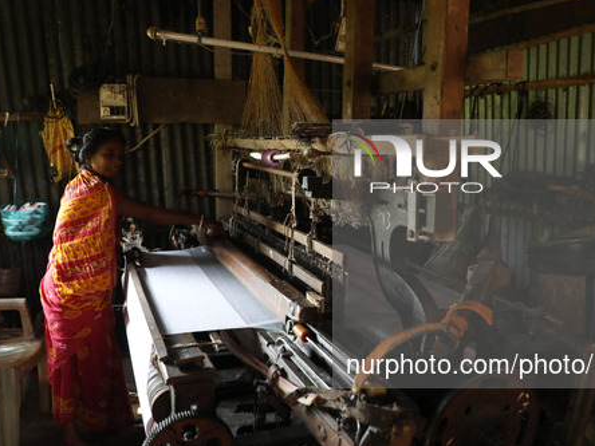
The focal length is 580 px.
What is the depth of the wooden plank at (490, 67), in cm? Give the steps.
Edge pixels: (465, 70), (523, 64)
Real size ≈ 23.3 cm
Size in pixels = √((523 - 465)² + (70 - 64)²) = 58 px
Distance from the camera = focal length · real size / size in pixels = 580 · 23.3 / 58 = 233.0 cm
